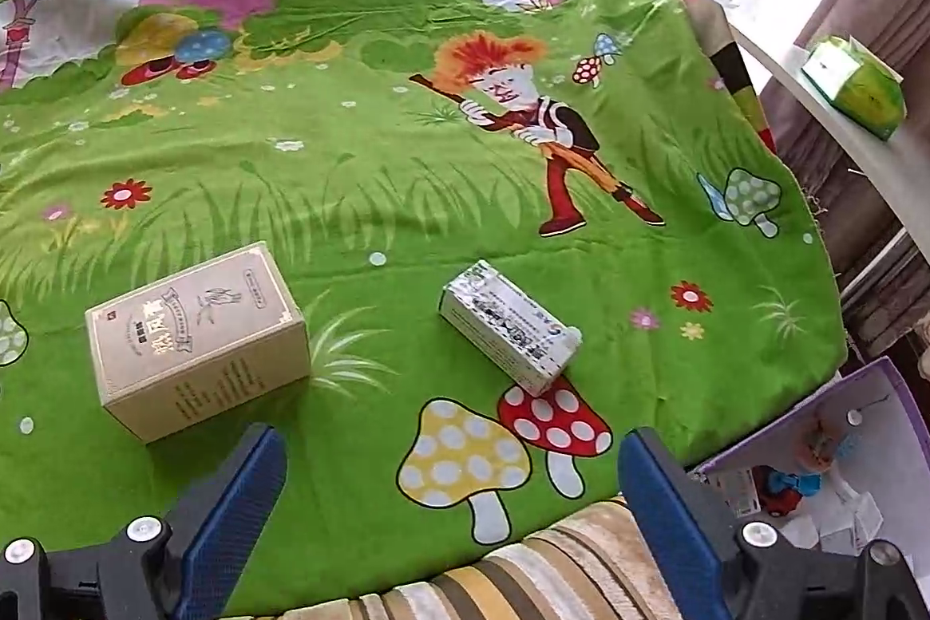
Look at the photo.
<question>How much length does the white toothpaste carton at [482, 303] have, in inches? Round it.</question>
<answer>I make the white toothpaste carton at [482, 303] about 3 inches.</answer>
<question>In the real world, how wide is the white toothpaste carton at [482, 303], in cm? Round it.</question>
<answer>Roughly 4 centimetres.</answer>
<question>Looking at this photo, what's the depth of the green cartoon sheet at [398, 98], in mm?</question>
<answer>Maybe 402 millimetres.</answer>
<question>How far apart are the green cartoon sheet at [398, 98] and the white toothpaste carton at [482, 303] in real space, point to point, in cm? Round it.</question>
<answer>It's about 24 centimetres.</answer>
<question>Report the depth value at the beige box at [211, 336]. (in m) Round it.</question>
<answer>Depth: 0.19 metres.</answer>
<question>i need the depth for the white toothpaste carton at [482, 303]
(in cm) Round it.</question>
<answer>It's about 26 centimetres away.</answer>
